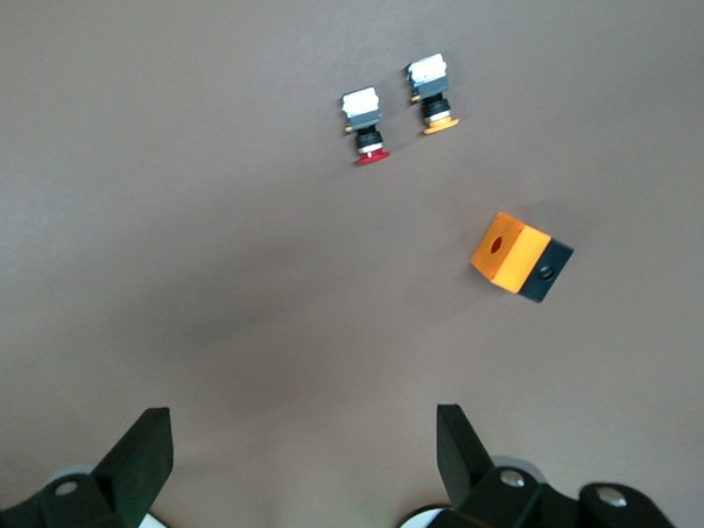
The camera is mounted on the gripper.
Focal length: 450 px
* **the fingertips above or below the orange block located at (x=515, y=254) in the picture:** below
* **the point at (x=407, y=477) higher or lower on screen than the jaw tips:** lower
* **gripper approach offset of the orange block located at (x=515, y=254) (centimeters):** 32.2
